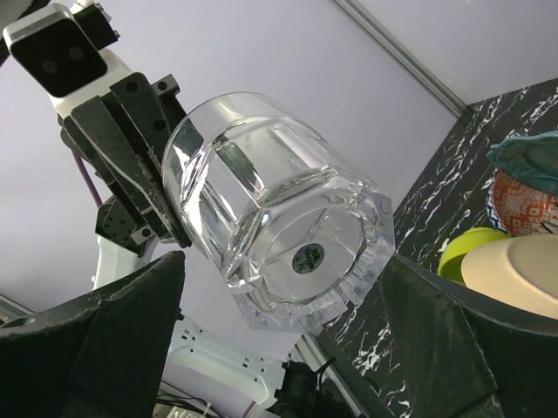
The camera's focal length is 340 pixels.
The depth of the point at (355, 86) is 864 mm.
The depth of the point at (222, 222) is 123 mm.
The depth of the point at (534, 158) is 366 mm.
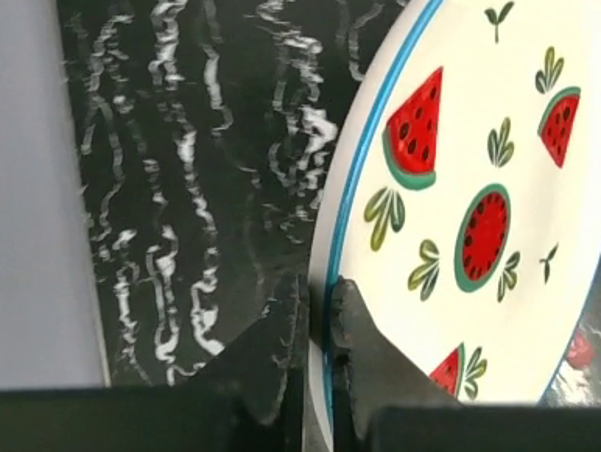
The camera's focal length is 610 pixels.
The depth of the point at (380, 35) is 544 mm.
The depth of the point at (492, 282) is 219 mm.
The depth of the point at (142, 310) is 567 mm.
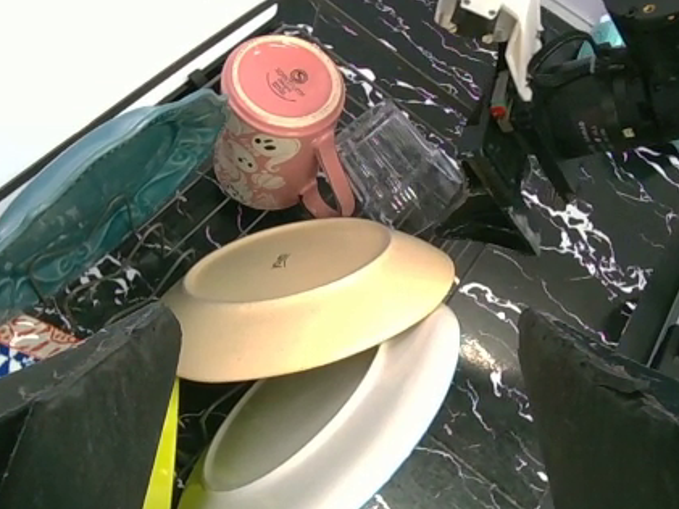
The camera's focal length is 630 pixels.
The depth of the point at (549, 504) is 486 mm.
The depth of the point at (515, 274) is 569 mm.
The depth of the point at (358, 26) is 660 mm.
